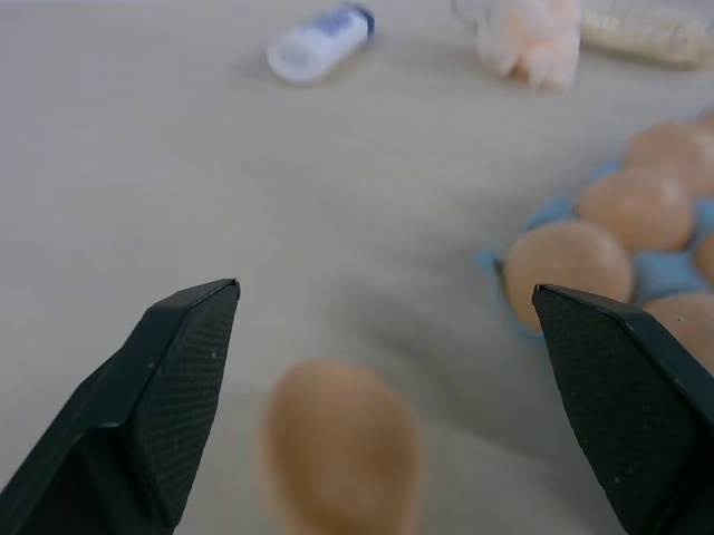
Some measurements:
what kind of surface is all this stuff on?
it's all on a plain, pale greyish surface.
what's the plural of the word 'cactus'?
it's 'cacti', though 'cactuses' is fine too.
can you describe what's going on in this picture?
two dark gripper fingers reach in from the bottom corners, with a blurry brown egg-shaped thing between them. on the right, several brown eggs sit in a blue holder. a small white bottle with a blue cap and a few other items lie further back on the pale surface.
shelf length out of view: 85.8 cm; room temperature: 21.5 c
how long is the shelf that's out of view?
the shelf is 85.8 cm long.
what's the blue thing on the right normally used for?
it looks like a tray or carton, which is normally used to hold eggs and keep them from rolling or breaking.
How far does the camera sit from the spot at pixel x=160, y=511?
6.4 centimetres.
Which is nearer to us in this shot, the spot at pixel x=614, y=262 or the egg near x=340, y=453?
That's the egg near x=340, y=453.
So is the spot at pixel x=712, y=390 further from the camera than 3.4 centimetres, would you say? Return a boolean.
true
What's the camera's distance to the spot at pixel x=590, y=344?
Roughly 8.0 centimetres from the viewpoint.
